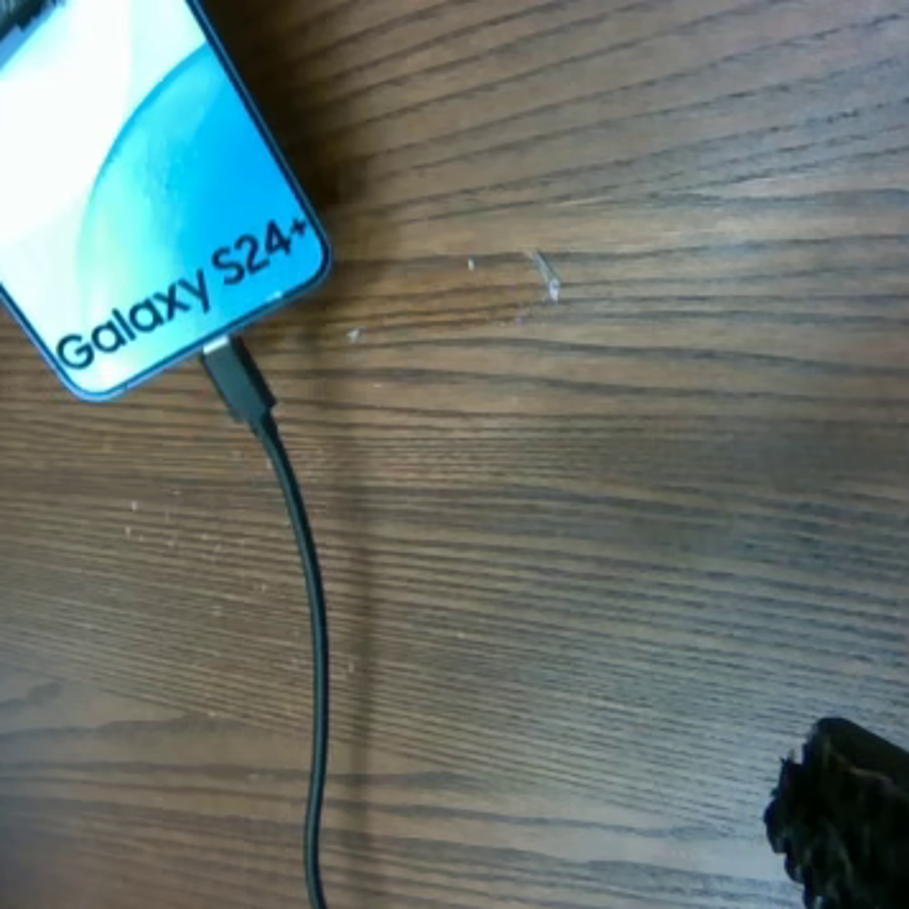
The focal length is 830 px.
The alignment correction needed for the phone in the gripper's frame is 7 centimeters to the left and 6 centimeters up.
